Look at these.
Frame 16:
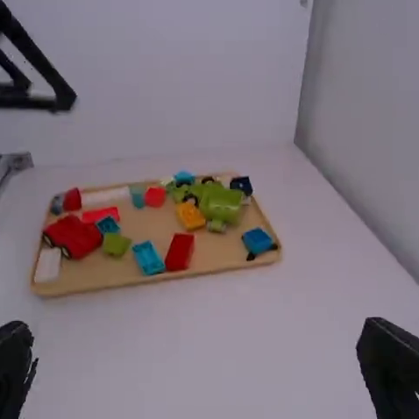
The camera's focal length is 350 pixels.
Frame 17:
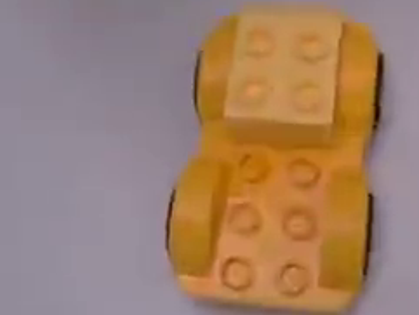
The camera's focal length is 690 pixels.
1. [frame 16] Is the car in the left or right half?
Left
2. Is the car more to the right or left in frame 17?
Right
